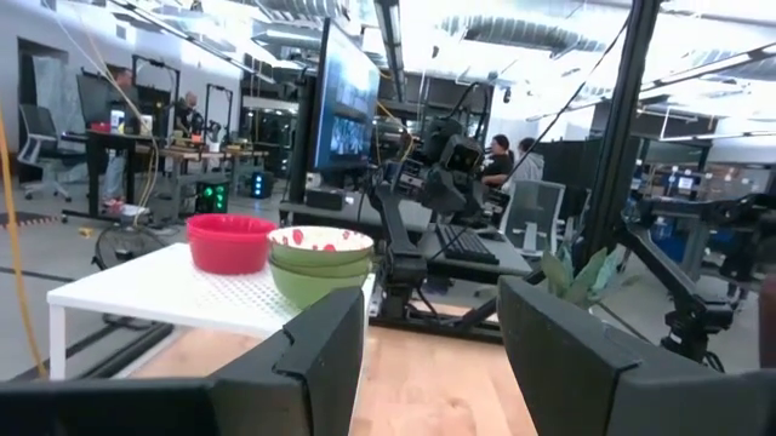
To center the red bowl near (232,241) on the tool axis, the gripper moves 21.4 centimeters to the left and 13.8 centimeters down.
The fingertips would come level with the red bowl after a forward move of 36.3 centimeters.
